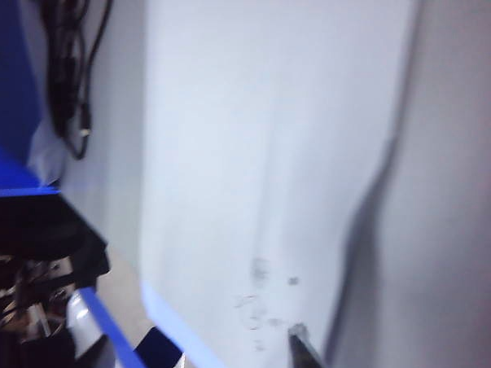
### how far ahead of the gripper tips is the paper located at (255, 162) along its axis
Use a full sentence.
Measured along the approach axis, the fingertips are short of the paper located at (255, 162) by 100 millimetres.

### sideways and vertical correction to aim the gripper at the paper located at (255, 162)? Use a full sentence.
The end effector points straight at the paper located at (255, 162) after shifting 17 millimetres to the right and 1 millimetre up.

